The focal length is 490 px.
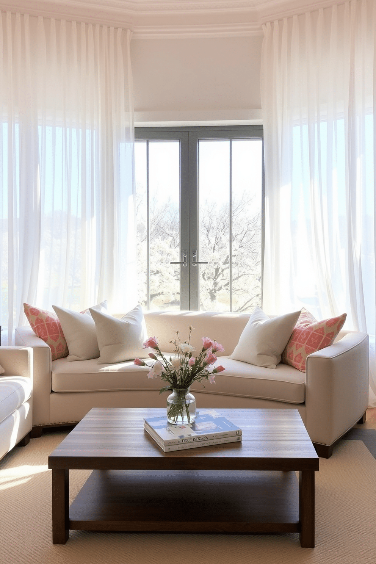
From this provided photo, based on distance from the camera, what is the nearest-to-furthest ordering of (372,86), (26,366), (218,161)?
(26,366) < (372,86) < (218,161)

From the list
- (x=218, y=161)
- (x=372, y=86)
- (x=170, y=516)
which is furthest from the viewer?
(x=218, y=161)

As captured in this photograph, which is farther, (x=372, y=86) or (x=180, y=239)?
(x=180, y=239)

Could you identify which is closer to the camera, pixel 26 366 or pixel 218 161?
pixel 26 366

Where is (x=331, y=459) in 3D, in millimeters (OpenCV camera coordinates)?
(859, 1068, 2951)

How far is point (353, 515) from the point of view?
7.60 feet

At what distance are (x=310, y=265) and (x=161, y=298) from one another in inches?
57.3

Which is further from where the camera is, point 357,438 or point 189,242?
point 189,242

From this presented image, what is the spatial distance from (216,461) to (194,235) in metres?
2.96

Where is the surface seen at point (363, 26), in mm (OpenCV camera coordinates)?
(1429, -2084, 4008)

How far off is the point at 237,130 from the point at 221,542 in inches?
144

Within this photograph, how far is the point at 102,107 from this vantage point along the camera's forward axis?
175 inches

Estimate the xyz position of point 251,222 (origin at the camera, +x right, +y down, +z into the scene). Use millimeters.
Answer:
(609, -573, 4719)

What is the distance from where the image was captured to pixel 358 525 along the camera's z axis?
7.31 feet

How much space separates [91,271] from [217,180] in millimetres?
1488

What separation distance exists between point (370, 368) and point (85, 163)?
3.04 meters

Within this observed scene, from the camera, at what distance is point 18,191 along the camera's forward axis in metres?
4.37

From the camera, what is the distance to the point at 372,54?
13.1 ft

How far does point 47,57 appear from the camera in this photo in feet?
14.4

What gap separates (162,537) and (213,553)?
0.25 metres

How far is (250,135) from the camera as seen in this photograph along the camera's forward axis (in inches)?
186

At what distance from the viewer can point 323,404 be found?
2.96 metres

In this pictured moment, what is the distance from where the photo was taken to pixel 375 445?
3.16m
